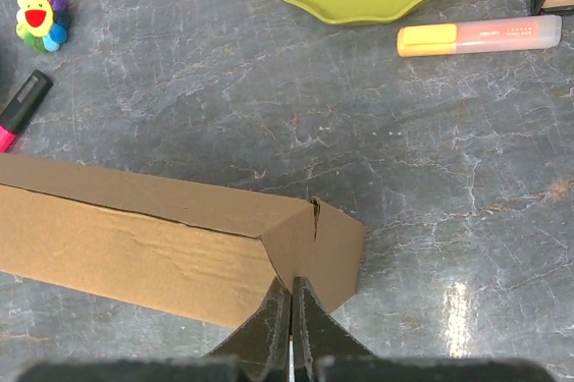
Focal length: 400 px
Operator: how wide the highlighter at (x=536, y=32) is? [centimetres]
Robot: 2.2
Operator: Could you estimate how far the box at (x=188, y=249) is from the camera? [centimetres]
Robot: 17.6
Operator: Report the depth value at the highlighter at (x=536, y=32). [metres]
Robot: 0.294
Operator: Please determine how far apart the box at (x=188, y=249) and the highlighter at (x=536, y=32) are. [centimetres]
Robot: 30.0
